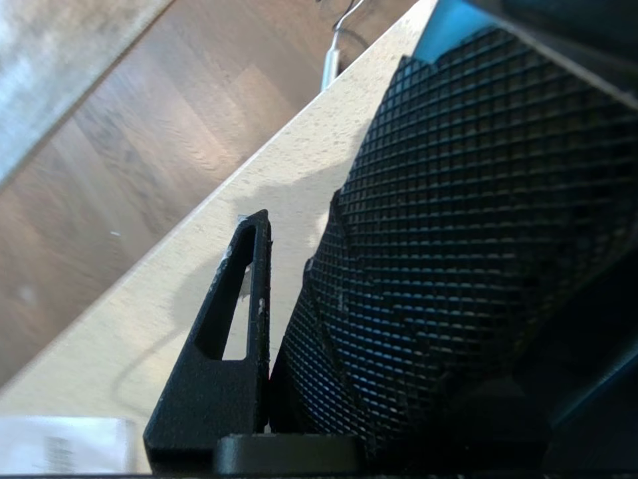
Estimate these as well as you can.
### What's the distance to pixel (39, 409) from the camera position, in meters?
0.475 meters

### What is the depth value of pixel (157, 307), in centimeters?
45.3 centimeters

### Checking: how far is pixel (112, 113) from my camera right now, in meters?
1.554 meters

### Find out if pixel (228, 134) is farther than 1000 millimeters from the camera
yes

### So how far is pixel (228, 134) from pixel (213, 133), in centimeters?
5.9 centimeters

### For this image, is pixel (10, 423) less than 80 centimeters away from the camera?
yes

